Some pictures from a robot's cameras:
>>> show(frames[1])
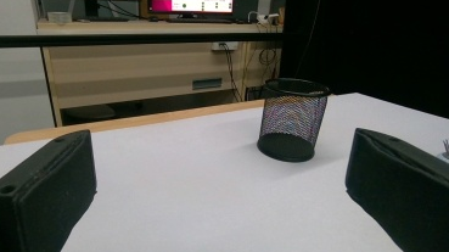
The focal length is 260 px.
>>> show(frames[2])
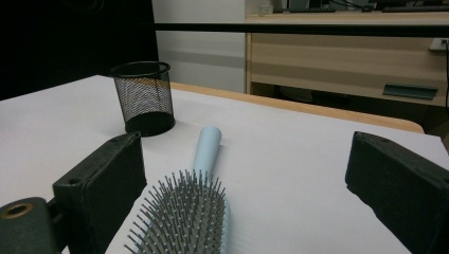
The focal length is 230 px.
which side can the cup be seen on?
left

